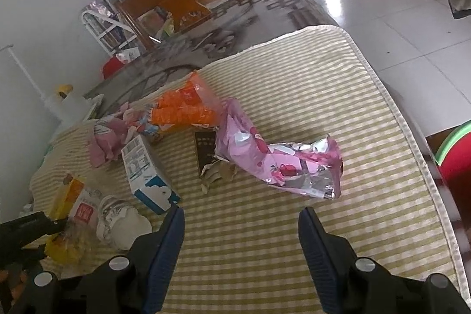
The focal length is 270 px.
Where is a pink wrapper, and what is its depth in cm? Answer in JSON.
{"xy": [300, 169], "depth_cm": 24.2}
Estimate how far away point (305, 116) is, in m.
0.30
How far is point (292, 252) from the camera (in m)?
0.21
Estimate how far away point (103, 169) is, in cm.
46.2
